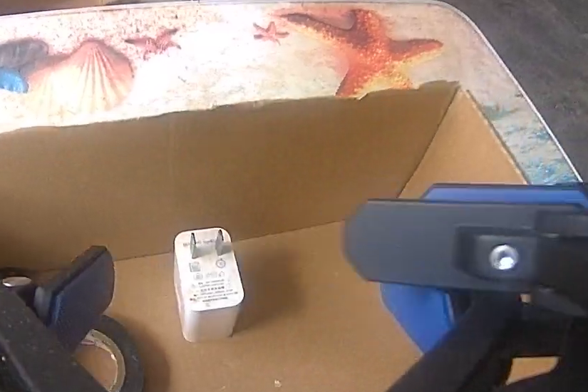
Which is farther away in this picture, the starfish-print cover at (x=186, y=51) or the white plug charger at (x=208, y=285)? The farther one is the starfish-print cover.
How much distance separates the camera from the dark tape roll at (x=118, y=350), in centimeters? About 25.3 centimeters from the camera.
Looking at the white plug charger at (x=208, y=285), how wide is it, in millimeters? About 32 millimeters, judging by the image.
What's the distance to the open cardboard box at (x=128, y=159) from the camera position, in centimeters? Maybe 25.0 centimeters.
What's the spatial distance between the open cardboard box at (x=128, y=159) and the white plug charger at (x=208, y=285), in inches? ~2.8 inches
